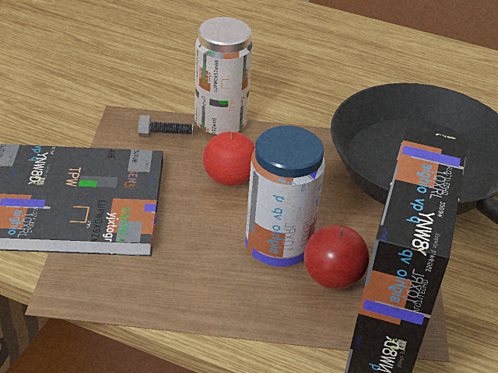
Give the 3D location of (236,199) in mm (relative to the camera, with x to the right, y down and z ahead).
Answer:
(-15, 15, 954)

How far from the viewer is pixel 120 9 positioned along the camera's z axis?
127.4 centimetres

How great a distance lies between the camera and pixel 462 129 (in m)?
1.07

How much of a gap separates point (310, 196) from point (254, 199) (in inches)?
2.30

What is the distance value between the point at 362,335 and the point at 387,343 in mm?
23

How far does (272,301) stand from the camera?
0.84 metres

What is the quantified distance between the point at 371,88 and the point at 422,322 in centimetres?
46.5

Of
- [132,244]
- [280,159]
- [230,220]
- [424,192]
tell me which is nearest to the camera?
[424,192]

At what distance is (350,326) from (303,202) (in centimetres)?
13.8

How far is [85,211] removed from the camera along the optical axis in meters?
0.89

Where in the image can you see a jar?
(283, 194)

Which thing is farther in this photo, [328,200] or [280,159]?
[328,200]

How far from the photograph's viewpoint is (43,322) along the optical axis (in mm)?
1932

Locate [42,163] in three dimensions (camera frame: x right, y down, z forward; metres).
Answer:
(-0.247, -0.027, 0.951)

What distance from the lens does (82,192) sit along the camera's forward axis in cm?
91.7

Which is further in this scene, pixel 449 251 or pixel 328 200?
pixel 328 200

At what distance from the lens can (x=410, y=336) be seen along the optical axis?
68.9cm

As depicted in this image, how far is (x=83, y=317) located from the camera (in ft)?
2.65
